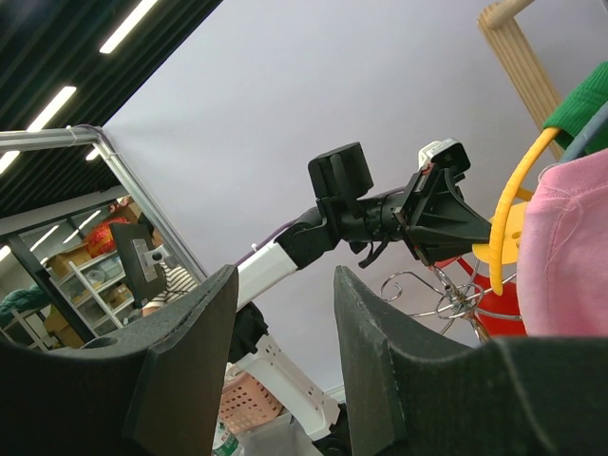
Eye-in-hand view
Looking at this photo, what's the depth of the surface at (97,92) (inches)? Number only.
124.2

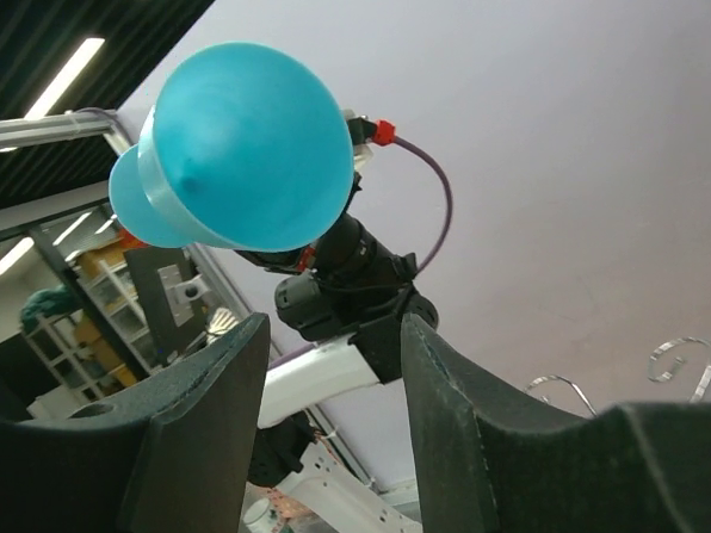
Looking at this photo, what's the depth of the surface at (541,385) (inches)? Number only.
30.8

